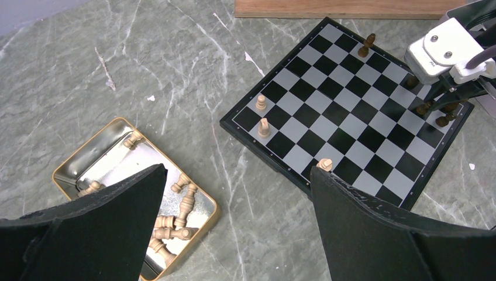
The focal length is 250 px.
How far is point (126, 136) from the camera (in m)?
0.38
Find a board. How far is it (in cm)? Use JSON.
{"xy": [340, 113], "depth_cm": 38.3}
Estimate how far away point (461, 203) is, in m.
0.35
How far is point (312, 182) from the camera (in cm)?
14.6
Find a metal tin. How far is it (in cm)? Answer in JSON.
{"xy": [104, 162], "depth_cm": 36.7}
